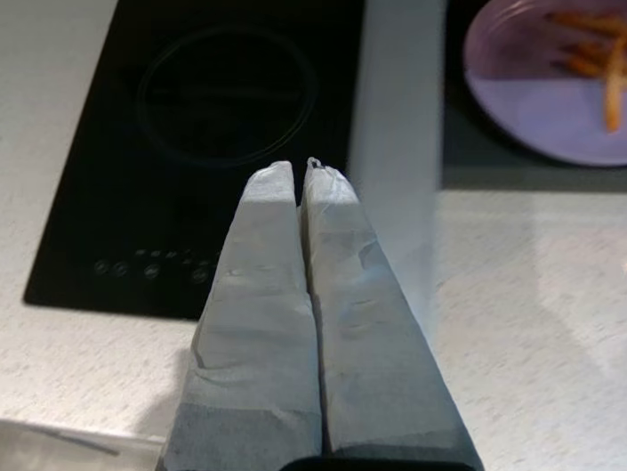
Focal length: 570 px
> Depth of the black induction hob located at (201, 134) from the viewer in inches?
22.4 inches
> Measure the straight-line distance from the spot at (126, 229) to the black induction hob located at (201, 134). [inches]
4.8 inches
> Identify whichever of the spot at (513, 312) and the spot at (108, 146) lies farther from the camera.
the spot at (108, 146)
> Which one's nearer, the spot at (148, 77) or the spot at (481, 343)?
the spot at (481, 343)
